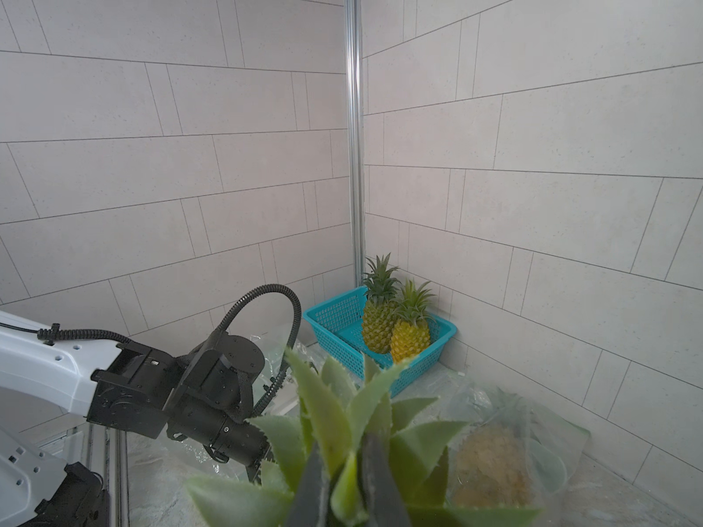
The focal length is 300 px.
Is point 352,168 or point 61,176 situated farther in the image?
point 352,168

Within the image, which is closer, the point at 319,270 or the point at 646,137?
the point at 646,137

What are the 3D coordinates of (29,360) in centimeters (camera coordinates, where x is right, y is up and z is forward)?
(-30.6, -8.5, 26.8)

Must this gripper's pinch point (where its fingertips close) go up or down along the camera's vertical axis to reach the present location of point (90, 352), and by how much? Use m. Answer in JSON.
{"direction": "down", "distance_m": 0.031}

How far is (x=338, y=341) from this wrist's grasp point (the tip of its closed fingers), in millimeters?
643

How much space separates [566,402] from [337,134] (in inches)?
30.69

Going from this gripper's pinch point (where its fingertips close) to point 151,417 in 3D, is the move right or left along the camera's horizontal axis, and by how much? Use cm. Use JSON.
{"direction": "left", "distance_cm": 21.3}

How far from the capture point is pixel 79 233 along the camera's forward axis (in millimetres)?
574

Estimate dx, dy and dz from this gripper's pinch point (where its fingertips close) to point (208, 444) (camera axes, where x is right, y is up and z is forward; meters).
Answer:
(-0.169, -0.145, 0.245)

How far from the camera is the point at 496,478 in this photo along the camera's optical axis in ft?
1.319

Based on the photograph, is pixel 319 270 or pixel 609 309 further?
pixel 319 270

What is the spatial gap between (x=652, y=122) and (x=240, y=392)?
0.599 metres

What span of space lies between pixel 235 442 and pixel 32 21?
0.698 metres

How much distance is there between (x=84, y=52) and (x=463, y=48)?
2.212 ft

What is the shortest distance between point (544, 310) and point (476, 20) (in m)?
0.492

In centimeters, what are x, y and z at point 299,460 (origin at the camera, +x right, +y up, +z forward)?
(-1.7, -5.9, 9.1)

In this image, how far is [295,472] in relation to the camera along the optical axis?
89 millimetres

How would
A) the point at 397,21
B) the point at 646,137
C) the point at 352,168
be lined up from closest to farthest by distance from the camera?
the point at 646,137
the point at 397,21
the point at 352,168

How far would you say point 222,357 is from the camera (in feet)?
1.077

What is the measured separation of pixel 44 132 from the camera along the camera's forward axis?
520 mm

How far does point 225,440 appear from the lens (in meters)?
0.335

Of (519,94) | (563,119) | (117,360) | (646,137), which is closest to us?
(117,360)

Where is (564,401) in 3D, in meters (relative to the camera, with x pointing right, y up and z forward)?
(0.407, -0.247, 0.564)

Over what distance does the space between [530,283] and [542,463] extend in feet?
0.994

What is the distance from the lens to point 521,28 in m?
0.485

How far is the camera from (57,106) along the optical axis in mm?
522

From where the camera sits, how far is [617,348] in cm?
48.2
